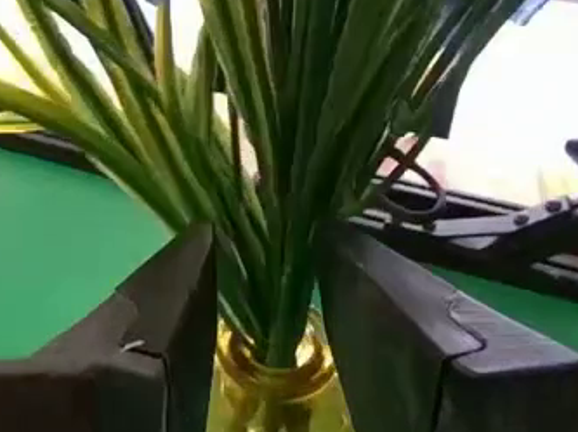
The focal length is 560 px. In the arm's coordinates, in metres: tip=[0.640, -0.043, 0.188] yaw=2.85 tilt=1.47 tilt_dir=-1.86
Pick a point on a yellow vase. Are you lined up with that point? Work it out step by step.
Yellow vase: at (276, 406)
Spot straight below the gripper: (267, 247)
Offset right in the image ≈ 0.006 m
Offset up in the image ≈ -0.001 m
Image right, in the arm's axes = (cos(yaw), sin(yaw)) = (cos(2.85), sin(2.85)) = (-0.958, 0.287)
Image up, in the arm's axes = (-sin(yaw), cos(yaw)) = (-0.287, -0.958)
Move = offset right × image right + offset up × image up = 0.006 × (-0.958, 0.287) + (-0.001) × (-0.287, -0.958) = (-0.005, 0.003) m
Target = tip + move = (0.640, -0.043) + (-0.005, 0.003) = (0.635, -0.040) m
Length of the move = √((-0.005)² + 0.003²) = 0.006 m
Lined up (within 0.02 m)? 0.006 < 0.02, so yes
